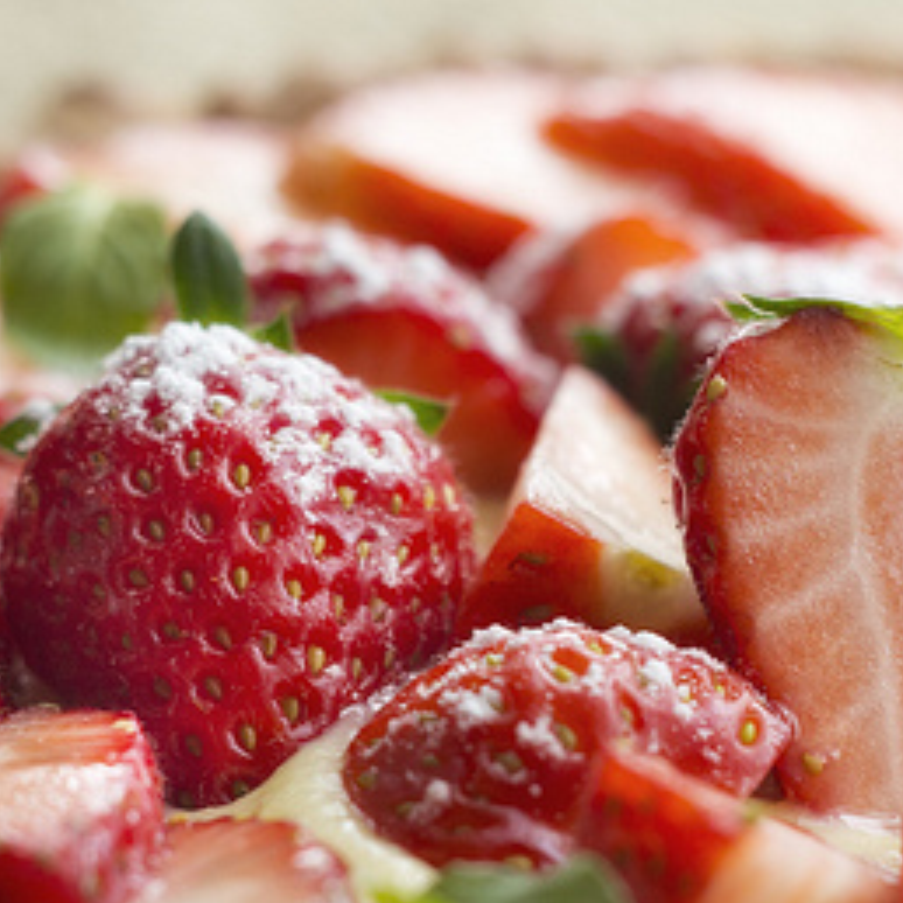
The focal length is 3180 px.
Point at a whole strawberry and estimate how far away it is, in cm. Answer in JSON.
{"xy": [229, 551], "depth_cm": 21.1}
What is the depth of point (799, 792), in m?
0.22
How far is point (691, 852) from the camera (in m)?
0.19
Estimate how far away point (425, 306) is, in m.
0.25
